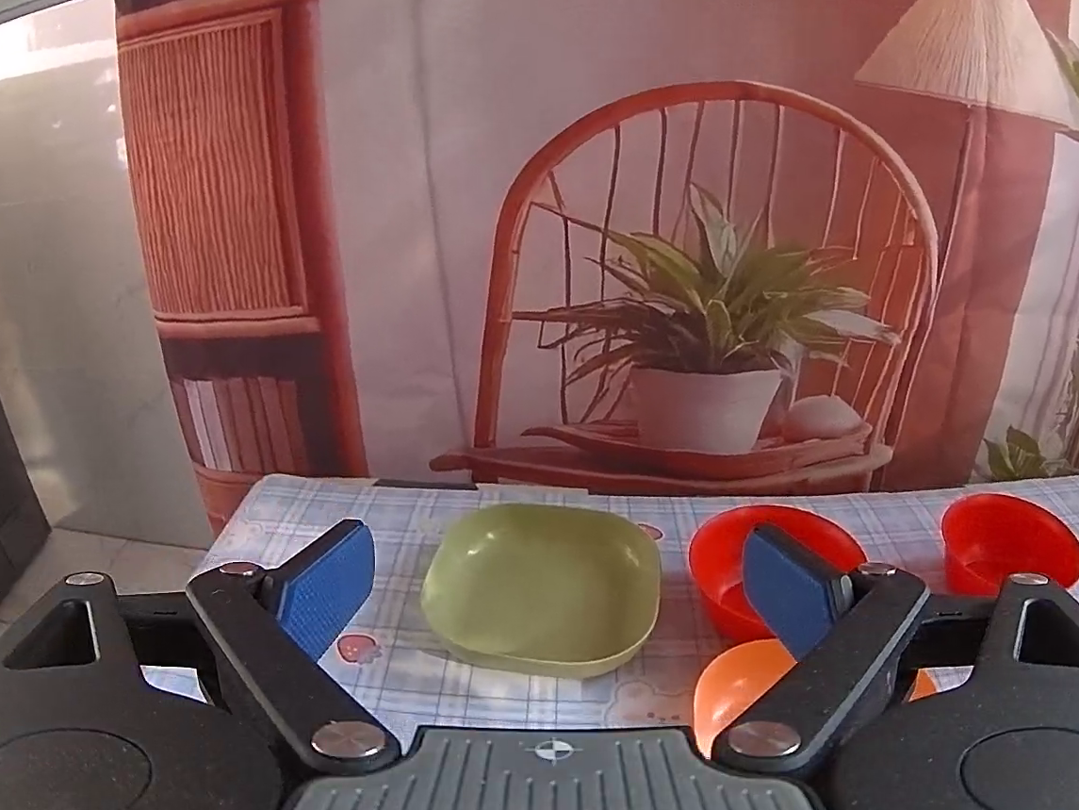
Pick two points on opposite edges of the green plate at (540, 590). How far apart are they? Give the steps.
Real size ≈ 15.3 cm
Opposite edges: (425, 573), (659, 604)
Apparent size = √((659 - 425)² + (604 - 573)²) = 236 px
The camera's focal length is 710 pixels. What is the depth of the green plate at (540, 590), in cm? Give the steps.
Depth = focal length · real size / apparent size = 710 · 15.3 / 236 = 46.0 cm
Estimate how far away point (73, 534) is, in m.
1.230
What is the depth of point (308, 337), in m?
0.620
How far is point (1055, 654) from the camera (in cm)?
7.3
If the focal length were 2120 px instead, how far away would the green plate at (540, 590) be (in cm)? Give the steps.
Depth = focal length · real size / apparent size = 2120 · 15.3 / 236 = 137.4 cm
